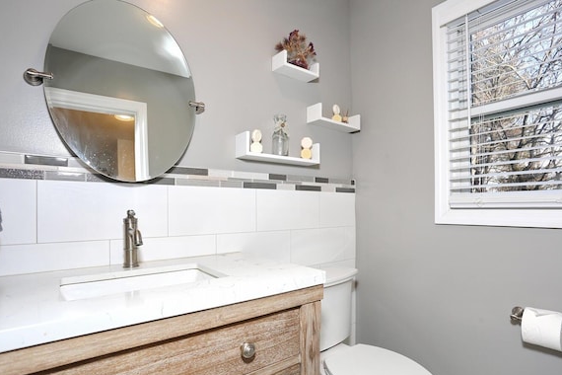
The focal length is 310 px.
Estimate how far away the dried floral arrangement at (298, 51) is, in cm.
160.9
